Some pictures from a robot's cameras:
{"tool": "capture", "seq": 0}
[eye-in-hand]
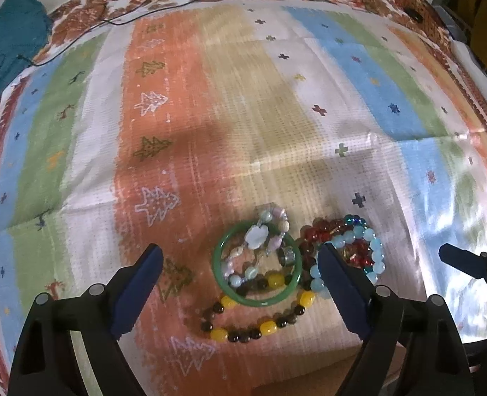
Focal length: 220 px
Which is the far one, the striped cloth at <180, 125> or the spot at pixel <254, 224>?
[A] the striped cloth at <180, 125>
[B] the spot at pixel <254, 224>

[A] the striped cloth at <180, 125>

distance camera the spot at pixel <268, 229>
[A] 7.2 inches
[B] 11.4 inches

[A] 7.2 inches

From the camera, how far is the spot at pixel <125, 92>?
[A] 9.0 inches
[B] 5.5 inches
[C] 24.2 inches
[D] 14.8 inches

[A] 9.0 inches

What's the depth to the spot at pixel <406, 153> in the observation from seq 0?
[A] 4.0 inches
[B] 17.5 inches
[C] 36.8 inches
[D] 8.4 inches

[D] 8.4 inches

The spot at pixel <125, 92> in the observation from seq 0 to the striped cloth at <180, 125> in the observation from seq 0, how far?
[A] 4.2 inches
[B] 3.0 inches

[A] 4.2 inches

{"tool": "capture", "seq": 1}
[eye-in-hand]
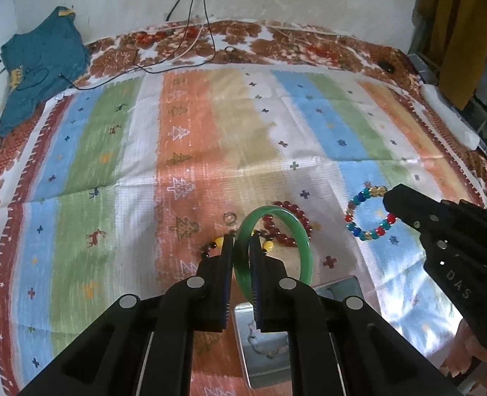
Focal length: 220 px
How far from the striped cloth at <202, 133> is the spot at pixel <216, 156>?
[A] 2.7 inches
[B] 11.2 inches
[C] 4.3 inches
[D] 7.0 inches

[A] 2.7 inches

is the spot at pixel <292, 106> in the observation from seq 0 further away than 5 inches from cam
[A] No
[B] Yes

[B] Yes

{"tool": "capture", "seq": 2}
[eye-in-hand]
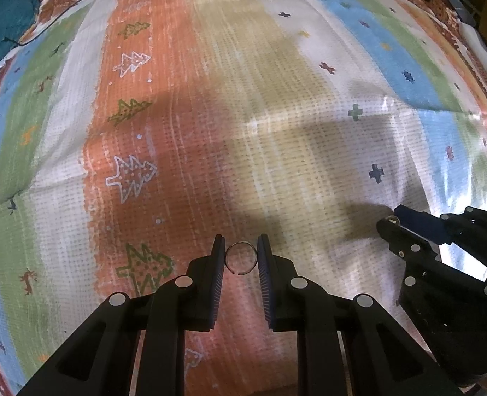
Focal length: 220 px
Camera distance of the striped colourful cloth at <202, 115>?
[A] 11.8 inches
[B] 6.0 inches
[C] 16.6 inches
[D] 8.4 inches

[B] 6.0 inches

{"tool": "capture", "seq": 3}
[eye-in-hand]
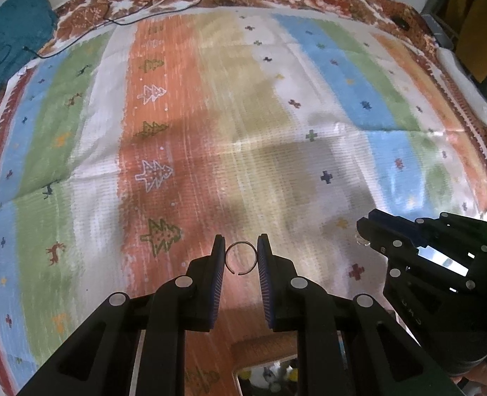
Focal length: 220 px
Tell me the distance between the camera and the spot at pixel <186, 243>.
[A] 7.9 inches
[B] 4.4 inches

[A] 7.9 inches

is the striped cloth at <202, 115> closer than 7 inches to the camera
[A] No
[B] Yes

[A] No

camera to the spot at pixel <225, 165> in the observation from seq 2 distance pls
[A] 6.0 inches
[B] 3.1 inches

[A] 6.0 inches

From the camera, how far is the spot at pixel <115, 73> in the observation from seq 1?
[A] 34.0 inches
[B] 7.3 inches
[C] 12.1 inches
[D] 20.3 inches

[D] 20.3 inches

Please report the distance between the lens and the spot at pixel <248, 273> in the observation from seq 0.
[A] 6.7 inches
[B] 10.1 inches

[A] 6.7 inches

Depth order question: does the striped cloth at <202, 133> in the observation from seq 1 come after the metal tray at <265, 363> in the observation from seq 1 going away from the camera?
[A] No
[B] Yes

[B] Yes

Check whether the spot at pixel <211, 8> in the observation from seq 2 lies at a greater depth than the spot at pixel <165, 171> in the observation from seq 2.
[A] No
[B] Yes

[B] Yes

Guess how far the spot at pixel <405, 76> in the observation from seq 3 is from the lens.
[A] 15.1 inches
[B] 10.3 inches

[A] 15.1 inches

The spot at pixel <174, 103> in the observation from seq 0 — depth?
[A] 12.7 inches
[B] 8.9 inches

[B] 8.9 inches

